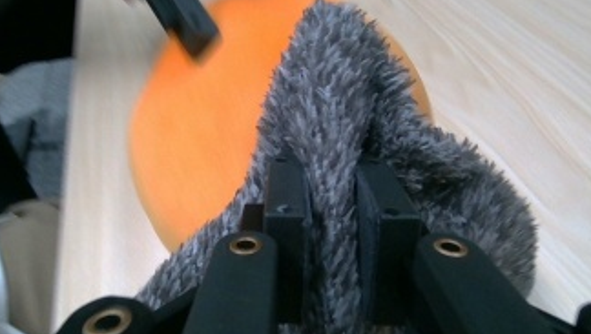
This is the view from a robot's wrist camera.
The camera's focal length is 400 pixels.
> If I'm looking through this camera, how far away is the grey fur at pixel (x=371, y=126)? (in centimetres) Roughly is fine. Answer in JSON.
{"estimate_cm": 9}
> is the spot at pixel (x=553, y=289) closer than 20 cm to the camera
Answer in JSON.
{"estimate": true}
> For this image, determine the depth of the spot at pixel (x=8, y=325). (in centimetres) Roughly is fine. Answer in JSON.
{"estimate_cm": 26}
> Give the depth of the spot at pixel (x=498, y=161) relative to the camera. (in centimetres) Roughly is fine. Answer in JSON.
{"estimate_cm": 21}
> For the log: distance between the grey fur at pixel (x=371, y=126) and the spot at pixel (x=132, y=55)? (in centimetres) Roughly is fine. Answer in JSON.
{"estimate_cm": 27}
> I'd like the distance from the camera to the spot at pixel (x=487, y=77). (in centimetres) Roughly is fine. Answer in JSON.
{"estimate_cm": 25}
